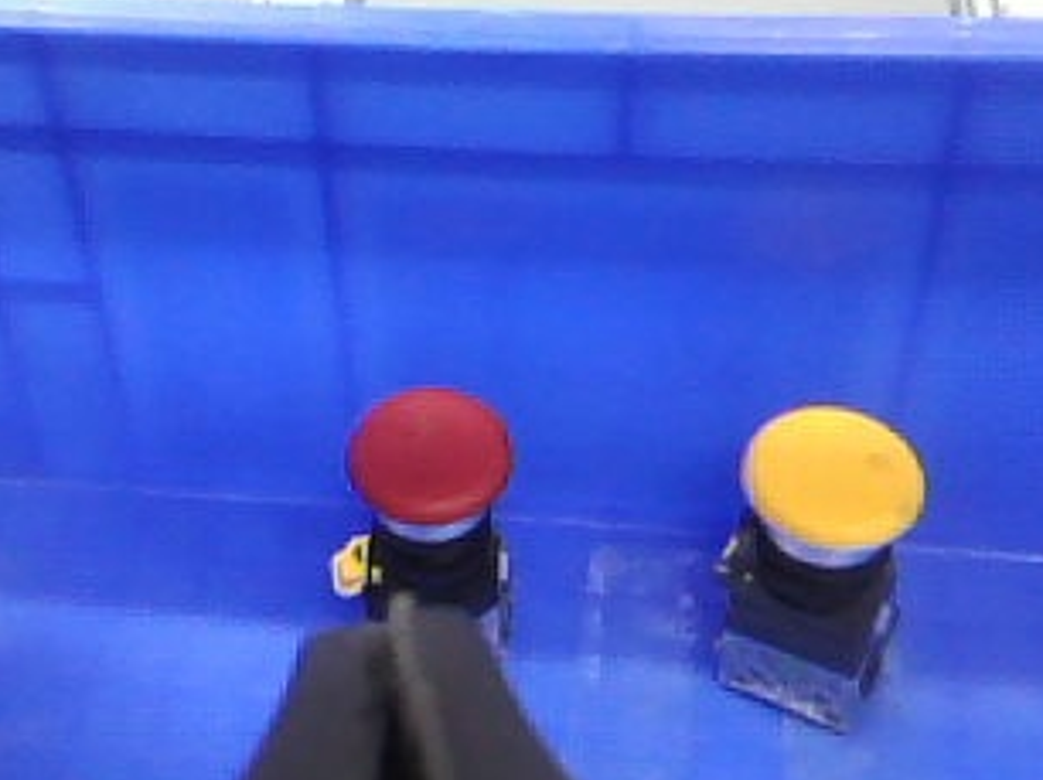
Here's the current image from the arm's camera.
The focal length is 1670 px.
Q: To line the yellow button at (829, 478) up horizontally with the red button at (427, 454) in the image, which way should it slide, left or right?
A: left
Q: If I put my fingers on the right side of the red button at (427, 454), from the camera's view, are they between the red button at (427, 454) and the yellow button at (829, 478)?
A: yes
